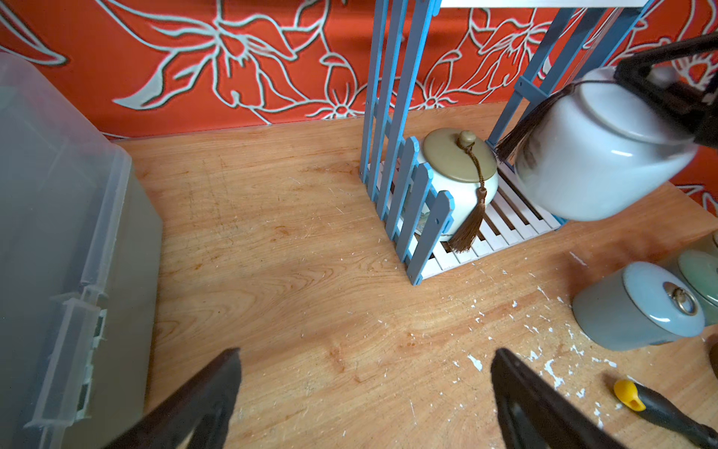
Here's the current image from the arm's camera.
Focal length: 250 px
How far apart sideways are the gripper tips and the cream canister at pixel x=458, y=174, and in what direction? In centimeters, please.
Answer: Right: 11.1 cm.
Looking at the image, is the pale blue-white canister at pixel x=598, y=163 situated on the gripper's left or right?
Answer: Right.
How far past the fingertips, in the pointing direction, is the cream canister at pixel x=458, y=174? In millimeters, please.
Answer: Around 222 mm.
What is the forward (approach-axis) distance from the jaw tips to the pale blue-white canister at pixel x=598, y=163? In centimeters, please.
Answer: Around 17.2 cm.
